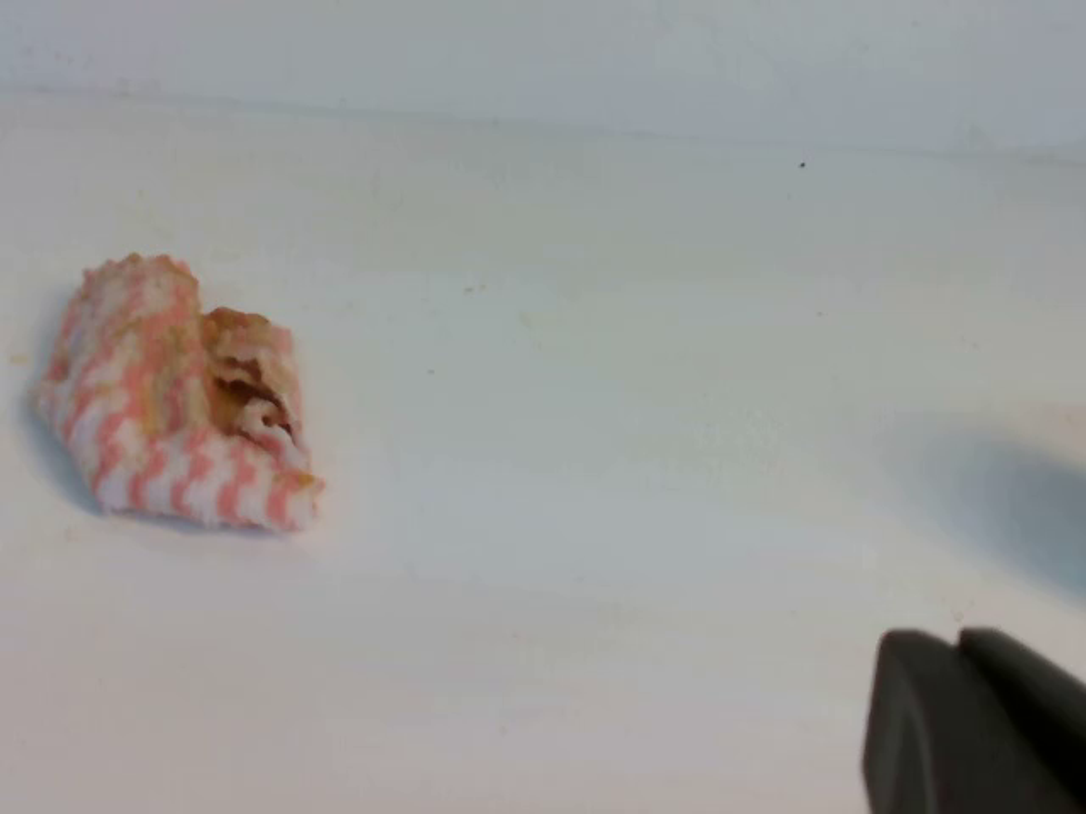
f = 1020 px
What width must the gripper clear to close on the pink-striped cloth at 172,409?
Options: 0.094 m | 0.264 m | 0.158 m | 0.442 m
0.094 m
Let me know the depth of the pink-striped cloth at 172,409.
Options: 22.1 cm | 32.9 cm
32.9 cm
